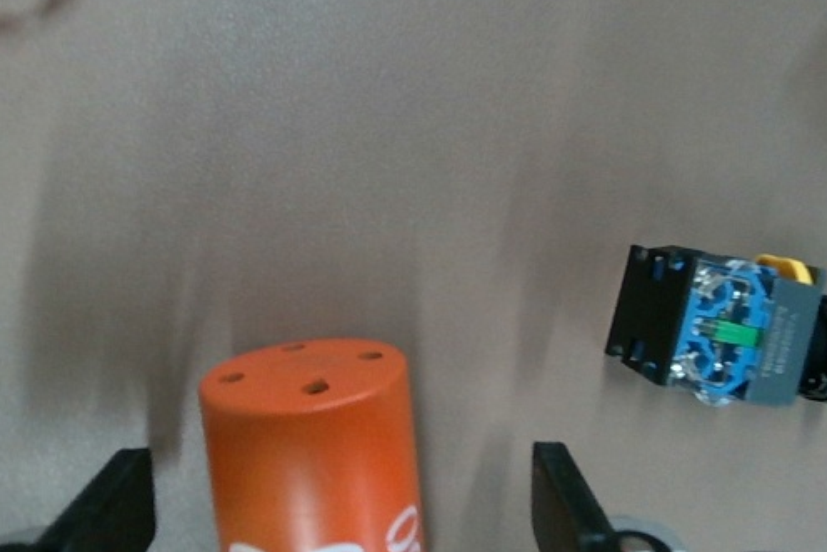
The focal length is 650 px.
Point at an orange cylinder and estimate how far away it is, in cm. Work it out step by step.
Position in the image: (309, 429)
Edge pixels: (213, 489), (415, 469)
Size in pixels = sqrt((415 - 213)^2 + (489 - 469)^2) = 203 px
Physical size: about 4.2 cm
Distance from the camera = focal length * physical size / size in pixels = 650 * 4.2 / 203 = 13.4 cm
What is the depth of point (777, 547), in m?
0.201
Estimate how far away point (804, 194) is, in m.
0.193
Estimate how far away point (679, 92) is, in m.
0.180
